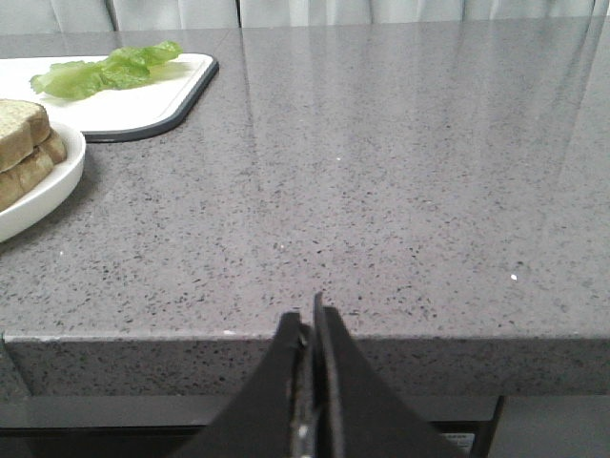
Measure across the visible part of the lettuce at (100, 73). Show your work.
True size: about 14.1 cm
Edges: (32, 89), (176, 56)
Apparent size = sqrt((176 - 32)^2 + (89 - 56)^2) = 148 px
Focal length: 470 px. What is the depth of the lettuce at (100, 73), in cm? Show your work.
Distance from the camera = focal length * true size / apparent size = 470 * 14.1 / 148 = 44.8 cm
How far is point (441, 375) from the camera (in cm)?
20.1
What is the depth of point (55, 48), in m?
0.655
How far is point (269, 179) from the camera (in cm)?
30.9
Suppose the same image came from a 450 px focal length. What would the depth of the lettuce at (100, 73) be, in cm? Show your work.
Distance from the camera = focal length * true size / apparent size = 450 * 14.1 / 148 = 42.9 cm
